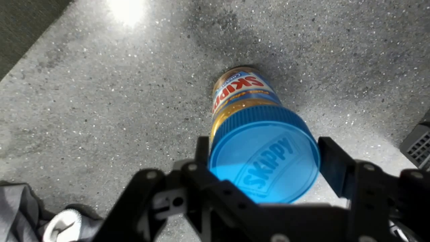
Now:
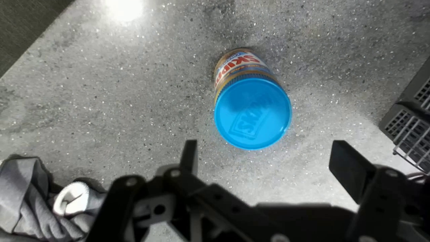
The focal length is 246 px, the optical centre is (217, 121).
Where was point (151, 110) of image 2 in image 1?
[146, 133]
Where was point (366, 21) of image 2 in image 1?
[386, 35]
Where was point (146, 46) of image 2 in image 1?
[139, 66]
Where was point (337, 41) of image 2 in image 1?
[353, 57]
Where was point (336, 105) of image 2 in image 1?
[352, 126]
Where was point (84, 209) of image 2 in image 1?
[76, 239]
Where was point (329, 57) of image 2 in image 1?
[344, 74]
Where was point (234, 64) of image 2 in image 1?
[234, 89]
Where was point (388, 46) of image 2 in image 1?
[412, 62]
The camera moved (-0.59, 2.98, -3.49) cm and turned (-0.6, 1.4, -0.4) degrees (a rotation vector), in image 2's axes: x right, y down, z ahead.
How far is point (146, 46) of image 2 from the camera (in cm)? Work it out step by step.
In image 1: (139, 66)
Lens distortion: small
Without the rotation = (139, 66) rotated by (0.6, -1.4, 0.4) degrees = (133, 62)
Disparity in y = 62 - 46 = 16 px
Pixels from centre = 62 - 121 = -59 px
Depth = (focal length * move down - pixels from centre * move ahead) / disparity = (246 * 2.98 - (-59) * (-3.49)) / 16 = (733.08 - 205.91) / 16 = 527.17 / 16 = 32.9 cm
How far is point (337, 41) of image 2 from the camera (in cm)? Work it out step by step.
In image 1: (353, 57)
Lens distortion: small
Without the rotation = (353, 57) rotated by (0.6, -1.4, 0.4) degrees = (346, 56)
Disparity in y = 56 - 41 = 15 px
Pixels from centre = 56 - 121 = -65 px
Depth = (focal length * move down - pixels from centre * move ahead) / disparity = (246 * 2.98 - (-65) * (-3.49)) / 15 = (733.08 - 226.85) / 15 = 506.23 / 15 = 33.7 cm
